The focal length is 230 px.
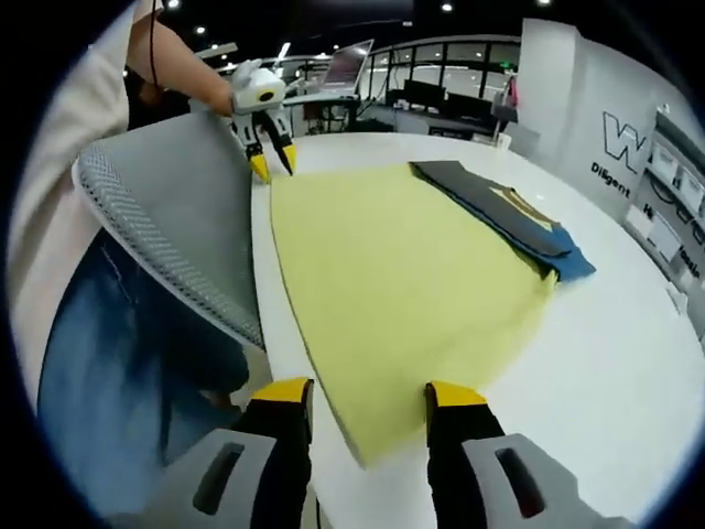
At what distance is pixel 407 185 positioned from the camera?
13.03 inches

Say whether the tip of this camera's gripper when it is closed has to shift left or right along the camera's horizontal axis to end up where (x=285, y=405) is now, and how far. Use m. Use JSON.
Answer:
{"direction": "left", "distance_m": 0.044}

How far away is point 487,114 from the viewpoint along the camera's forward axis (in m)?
2.047

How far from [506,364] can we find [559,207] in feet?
1.641

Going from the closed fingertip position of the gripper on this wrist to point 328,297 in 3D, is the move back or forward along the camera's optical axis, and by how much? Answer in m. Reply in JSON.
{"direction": "forward", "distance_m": 0.042}

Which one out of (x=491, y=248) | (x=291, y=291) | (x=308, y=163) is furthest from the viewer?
(x=308, y=163)

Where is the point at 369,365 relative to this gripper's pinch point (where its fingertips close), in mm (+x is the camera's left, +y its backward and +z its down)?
(9, -6, -2)

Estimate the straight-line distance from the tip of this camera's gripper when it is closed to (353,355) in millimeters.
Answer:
22

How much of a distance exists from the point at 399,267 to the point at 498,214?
0.198 metres

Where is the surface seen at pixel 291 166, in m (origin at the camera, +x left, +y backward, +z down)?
(0.117, -0.327, -0.172)

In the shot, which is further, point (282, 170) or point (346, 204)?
point (282, 170)

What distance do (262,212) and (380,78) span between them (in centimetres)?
667.0

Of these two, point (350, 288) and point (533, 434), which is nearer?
point (533, 434)

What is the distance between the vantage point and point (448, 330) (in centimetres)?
15.4

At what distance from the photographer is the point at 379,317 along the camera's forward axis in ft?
0.523

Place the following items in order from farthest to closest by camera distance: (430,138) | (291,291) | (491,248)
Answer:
(430,138) → (491,248) → (291,291)

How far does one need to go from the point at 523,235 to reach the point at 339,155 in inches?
14.65

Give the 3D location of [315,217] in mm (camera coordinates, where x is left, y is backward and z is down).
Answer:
(55, -248, -64)

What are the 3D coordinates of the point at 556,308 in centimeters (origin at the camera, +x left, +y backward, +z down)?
(-19.0, -17.3, 3.2)

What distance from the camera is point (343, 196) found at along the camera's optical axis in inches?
11.43

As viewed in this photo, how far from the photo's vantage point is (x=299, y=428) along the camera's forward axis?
0.069 meters

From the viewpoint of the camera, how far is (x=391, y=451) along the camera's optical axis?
0.314 feet

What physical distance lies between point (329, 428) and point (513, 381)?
0.122 metres

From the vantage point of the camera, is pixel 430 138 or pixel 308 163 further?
pixel 430 138

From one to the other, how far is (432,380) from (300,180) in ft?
1.068

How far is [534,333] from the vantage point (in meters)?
0.152

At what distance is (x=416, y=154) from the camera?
49.0 centimetres
